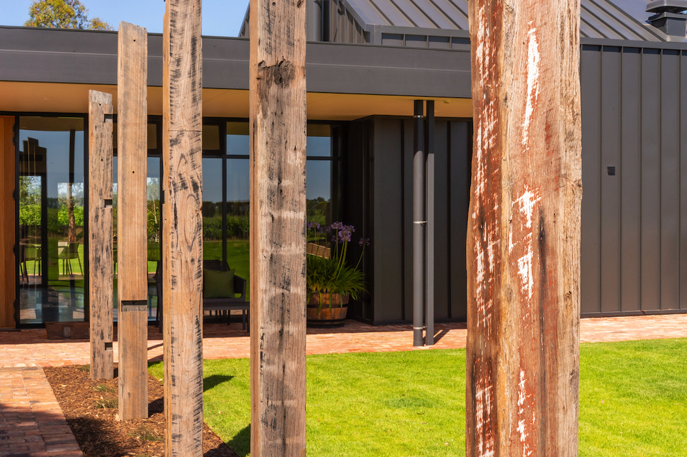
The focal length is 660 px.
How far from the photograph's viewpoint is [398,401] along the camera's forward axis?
5.81 metres

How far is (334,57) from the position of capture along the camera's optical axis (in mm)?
7824

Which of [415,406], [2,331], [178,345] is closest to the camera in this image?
[178,345]

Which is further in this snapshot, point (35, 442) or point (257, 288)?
point (35, 442)

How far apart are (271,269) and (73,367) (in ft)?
19.0

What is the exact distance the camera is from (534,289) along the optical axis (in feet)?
4.04

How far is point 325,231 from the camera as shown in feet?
36.0

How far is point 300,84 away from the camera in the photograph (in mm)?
2145

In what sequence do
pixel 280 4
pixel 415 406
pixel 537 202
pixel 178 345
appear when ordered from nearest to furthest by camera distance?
pixel 537 202
pixel 280 4
pixel 178 345
pixel 415 406

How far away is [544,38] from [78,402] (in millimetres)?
5507

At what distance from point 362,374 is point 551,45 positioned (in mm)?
5877

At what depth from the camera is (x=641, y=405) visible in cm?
567

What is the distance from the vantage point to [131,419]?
5164 mm

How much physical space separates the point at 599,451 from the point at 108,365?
4.46 meters

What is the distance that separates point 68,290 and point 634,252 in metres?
9.15

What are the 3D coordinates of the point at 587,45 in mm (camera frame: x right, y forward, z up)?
(3982, 10812, 2985)

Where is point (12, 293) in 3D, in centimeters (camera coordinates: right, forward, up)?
(-490, 982, -97)

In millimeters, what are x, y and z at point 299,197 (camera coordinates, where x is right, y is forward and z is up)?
(-143, 2146, 99)

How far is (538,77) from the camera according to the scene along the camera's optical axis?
1.24m

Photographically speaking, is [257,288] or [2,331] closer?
[257,288]

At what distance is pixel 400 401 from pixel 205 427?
1.73 m

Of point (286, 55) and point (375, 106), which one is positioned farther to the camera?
point (375, 106)

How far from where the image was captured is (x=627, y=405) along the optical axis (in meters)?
5.68
